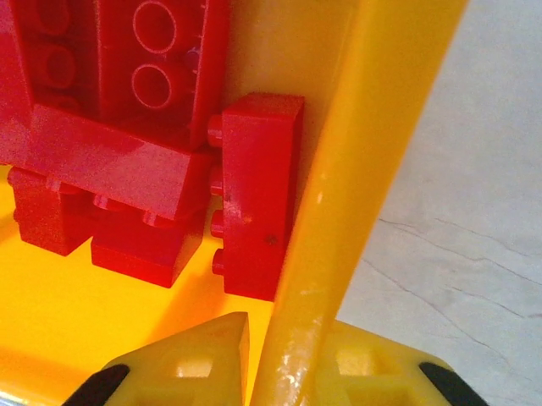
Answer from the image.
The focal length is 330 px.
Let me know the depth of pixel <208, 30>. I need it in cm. 8.8 centimetres
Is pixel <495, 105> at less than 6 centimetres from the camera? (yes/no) no
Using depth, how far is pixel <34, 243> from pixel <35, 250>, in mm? 4 millimetres
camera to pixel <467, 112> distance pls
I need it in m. 0.106 metres
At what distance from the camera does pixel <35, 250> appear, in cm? 12.0 centimetres
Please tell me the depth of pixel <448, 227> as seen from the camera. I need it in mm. 124 millimetres
